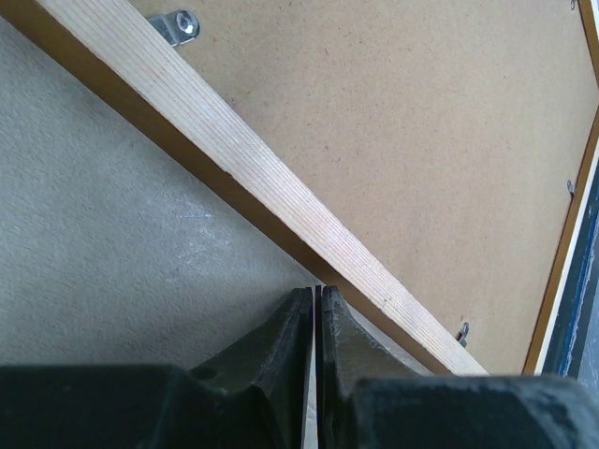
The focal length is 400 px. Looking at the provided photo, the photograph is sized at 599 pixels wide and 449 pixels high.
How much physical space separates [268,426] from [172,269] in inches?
2.55

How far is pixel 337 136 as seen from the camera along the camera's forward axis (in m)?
0.154

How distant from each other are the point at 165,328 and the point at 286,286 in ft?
0.142

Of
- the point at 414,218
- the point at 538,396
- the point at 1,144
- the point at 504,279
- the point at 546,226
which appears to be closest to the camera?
the point at 538,396

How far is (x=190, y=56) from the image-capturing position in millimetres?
116

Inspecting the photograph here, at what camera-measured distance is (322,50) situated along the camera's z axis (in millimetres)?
146

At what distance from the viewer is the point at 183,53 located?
11.5 cm

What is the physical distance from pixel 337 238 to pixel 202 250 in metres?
0.047

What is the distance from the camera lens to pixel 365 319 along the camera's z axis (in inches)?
6.77

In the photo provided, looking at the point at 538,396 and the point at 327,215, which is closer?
the point at 538,396

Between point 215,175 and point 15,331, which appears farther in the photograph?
point 215,175

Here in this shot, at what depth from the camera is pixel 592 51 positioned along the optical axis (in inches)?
13.53

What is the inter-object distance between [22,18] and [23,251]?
0.051 meters

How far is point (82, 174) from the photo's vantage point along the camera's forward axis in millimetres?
104

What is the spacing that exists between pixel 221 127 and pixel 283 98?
1.25 inches

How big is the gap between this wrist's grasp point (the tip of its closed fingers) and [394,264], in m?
0.051

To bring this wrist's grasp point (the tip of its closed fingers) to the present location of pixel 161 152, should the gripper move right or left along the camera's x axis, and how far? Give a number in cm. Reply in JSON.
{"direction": "left", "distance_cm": 4.4}

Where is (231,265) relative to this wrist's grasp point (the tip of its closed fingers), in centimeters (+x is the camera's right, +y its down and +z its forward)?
(-2.7, -1.4, -1.8)

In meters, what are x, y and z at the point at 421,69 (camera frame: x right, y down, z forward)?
(0.057, -0.073, 0.185)

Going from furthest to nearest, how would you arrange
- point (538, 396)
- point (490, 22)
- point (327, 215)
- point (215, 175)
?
point (490, 22) > point (327, 215) > point (215, 175) > point (538, 396)

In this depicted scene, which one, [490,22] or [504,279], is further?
[504,279]

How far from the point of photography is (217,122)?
11.3 cm

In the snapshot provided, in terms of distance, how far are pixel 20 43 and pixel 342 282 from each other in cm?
11.4

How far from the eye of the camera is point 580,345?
384 mm

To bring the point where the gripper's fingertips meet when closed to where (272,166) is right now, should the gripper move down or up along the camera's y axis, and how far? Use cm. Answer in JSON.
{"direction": "up", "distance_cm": 4.5}

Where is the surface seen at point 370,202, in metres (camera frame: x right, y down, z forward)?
(0.030, -0.009, 0.169)

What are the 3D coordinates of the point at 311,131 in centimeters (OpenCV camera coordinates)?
(0.4, -3.3, 14.5)
